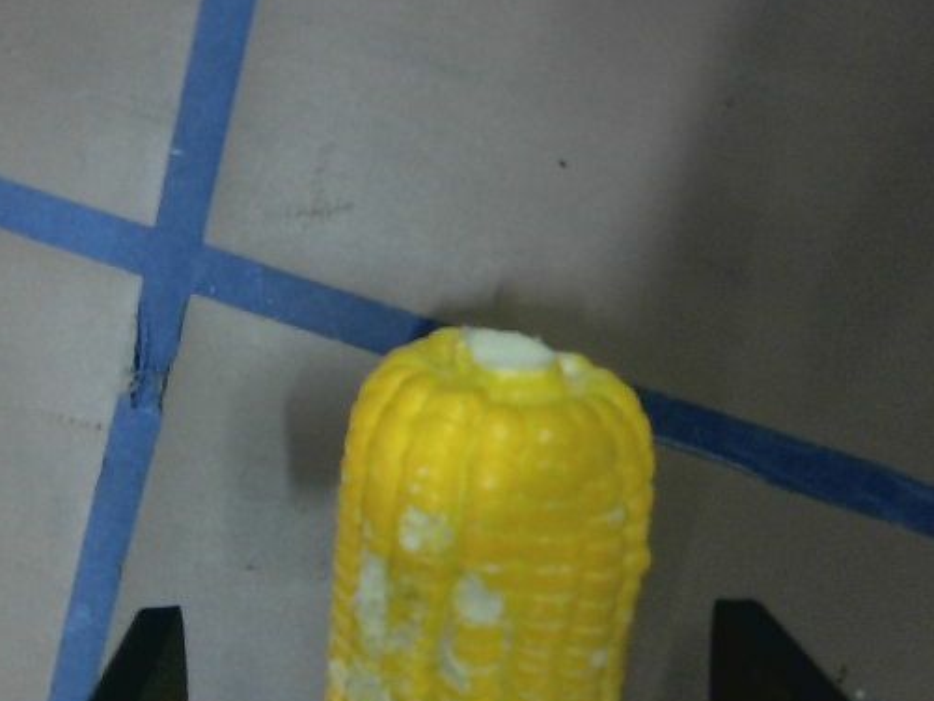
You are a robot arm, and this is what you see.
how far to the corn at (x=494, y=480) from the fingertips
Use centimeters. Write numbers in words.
five centimetres
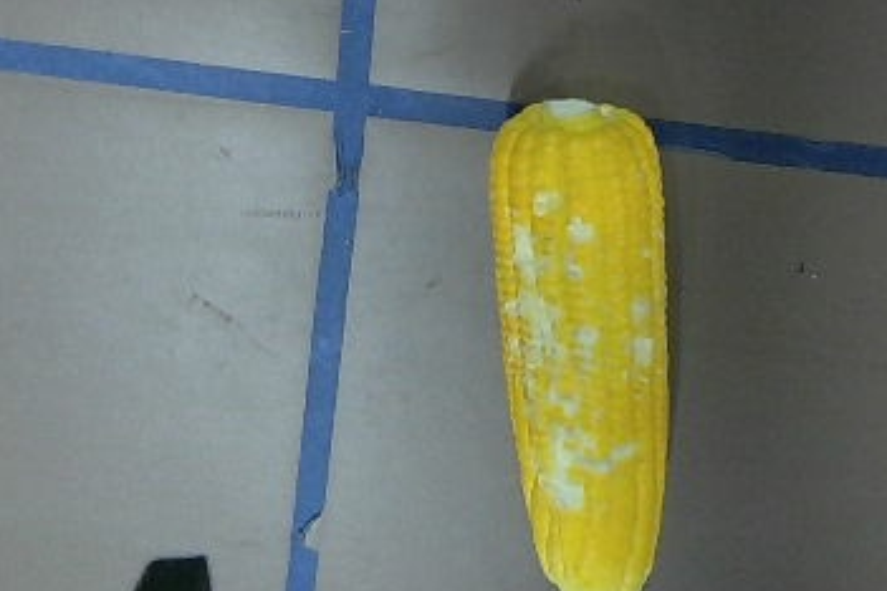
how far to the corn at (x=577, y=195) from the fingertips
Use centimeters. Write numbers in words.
seventeen centimetres
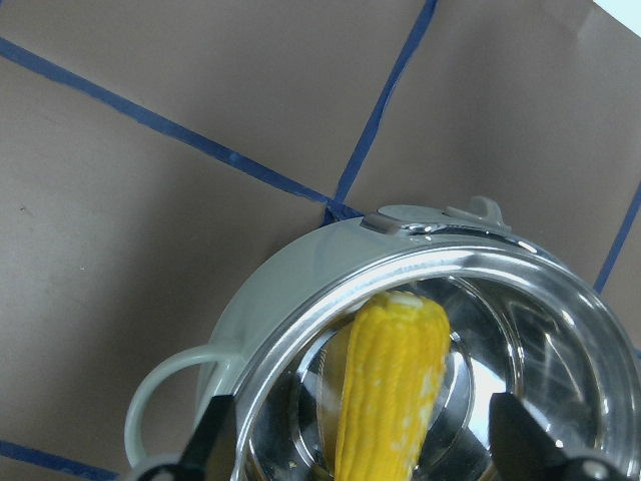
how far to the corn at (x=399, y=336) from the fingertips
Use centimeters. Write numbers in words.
nine centimetres
